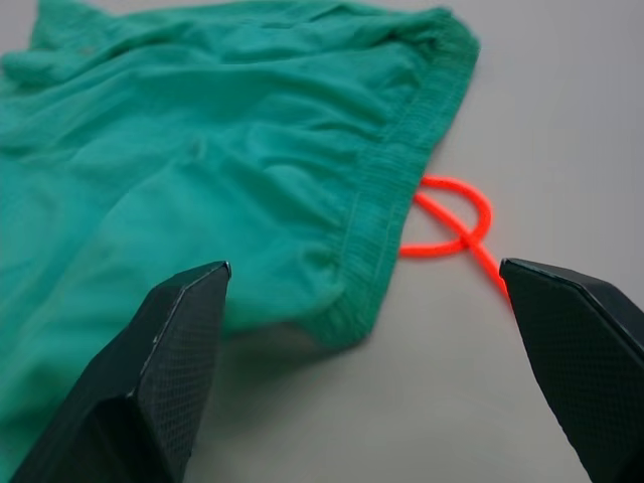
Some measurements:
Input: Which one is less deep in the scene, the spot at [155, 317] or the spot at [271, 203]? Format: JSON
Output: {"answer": "spot at [155, 317]"}
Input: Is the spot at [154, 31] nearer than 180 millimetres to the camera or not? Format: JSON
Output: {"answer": false}
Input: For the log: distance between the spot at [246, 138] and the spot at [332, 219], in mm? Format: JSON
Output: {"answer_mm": 63}
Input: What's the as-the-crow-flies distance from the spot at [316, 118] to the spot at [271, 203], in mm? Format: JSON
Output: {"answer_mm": 75}
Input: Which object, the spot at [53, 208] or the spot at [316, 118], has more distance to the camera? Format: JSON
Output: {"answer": "spot at [316, 118]"}
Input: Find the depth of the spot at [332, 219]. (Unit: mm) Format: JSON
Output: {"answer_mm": 181}
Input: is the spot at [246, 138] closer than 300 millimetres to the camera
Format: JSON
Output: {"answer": true}
